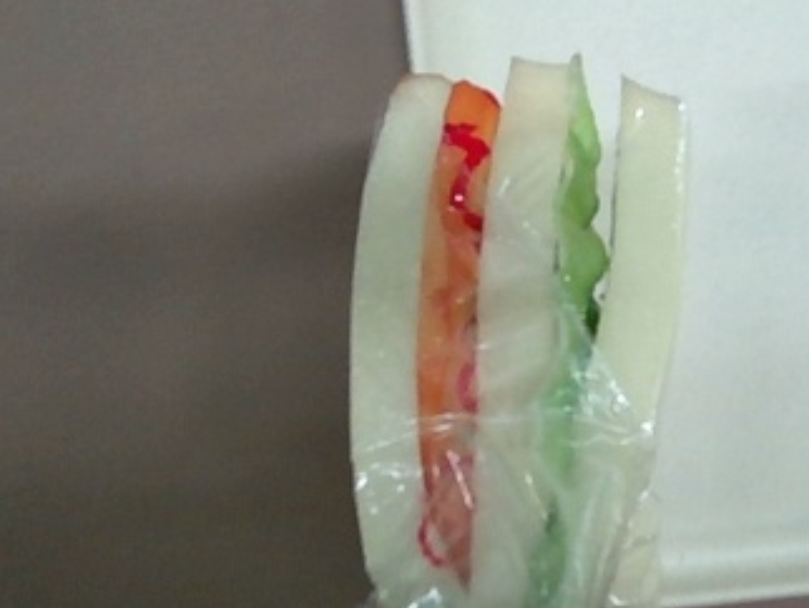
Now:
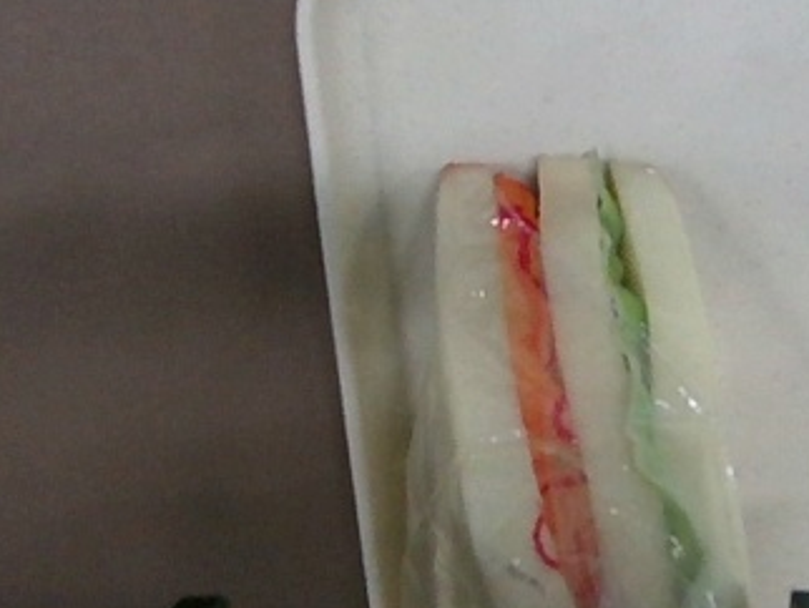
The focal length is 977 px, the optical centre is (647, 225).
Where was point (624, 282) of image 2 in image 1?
moved
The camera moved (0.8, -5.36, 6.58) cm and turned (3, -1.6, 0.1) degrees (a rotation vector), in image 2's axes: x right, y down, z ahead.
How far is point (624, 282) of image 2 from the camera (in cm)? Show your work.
Match in image 1: it moved, so can't triangulate
Depth ≈ 18.3 cm
